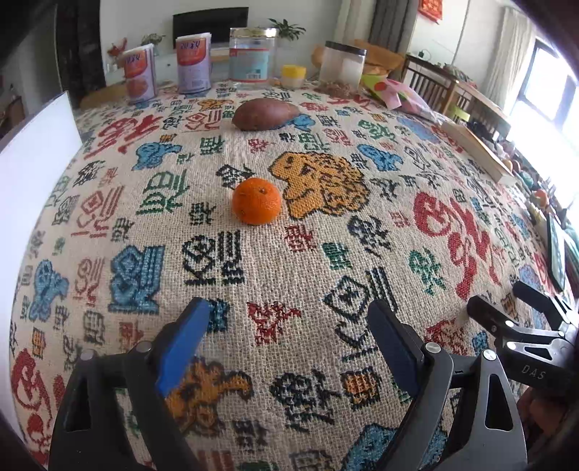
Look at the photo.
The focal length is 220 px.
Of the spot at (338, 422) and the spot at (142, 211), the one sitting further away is the spot at (142, 211).
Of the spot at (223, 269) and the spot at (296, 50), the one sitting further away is the spot at (296, 50).
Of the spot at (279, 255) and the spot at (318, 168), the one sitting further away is the spot at (318, 168).
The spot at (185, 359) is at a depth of 7.5 centimeters.
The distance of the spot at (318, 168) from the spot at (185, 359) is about 18.7 centimeters.
